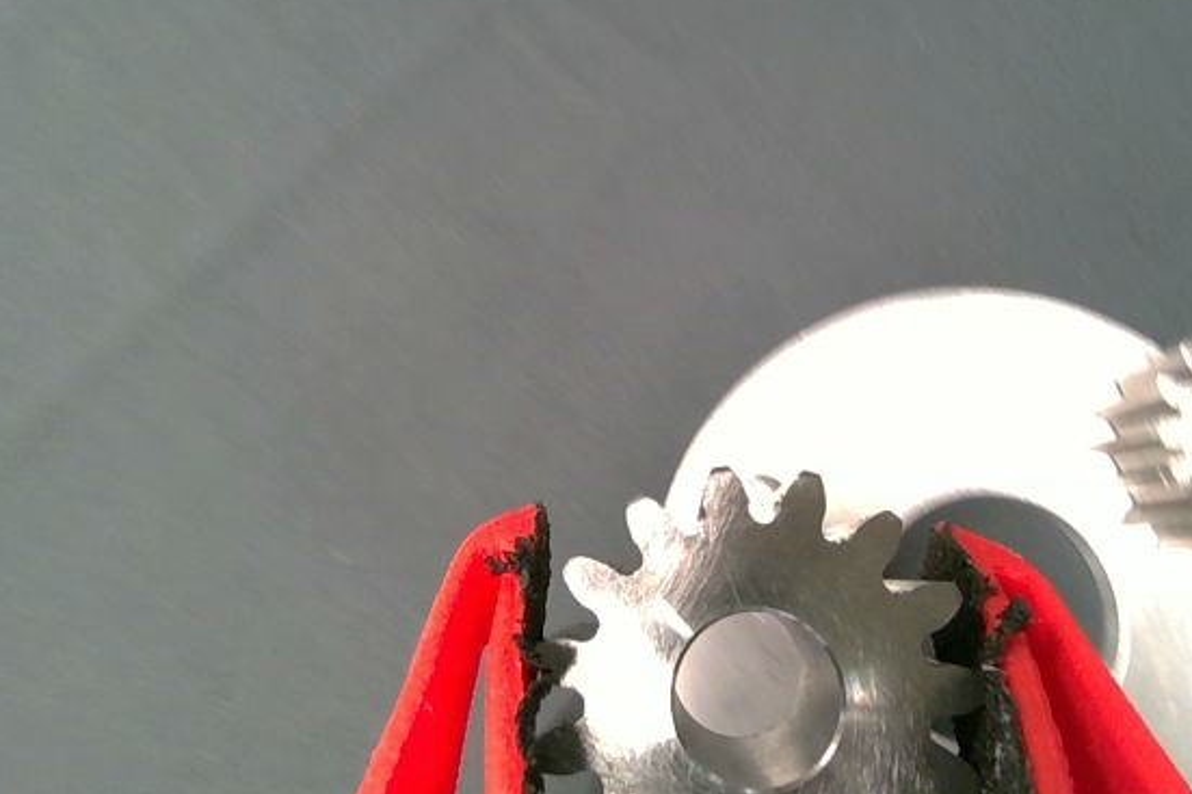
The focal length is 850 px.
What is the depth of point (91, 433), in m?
0.189
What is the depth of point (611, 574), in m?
0.080
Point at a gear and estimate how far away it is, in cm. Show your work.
Pixel: (734, 606)
Edges: (563, 660), (933, 660)
Span in pixels = 933 − 563 = 370 px
True span ≈ 3.4 cm
Distance = focal length × true span ÷ span in pixels = 850 × 3.4 ÷ 370 = 7.8 cm
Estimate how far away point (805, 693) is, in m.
0.074
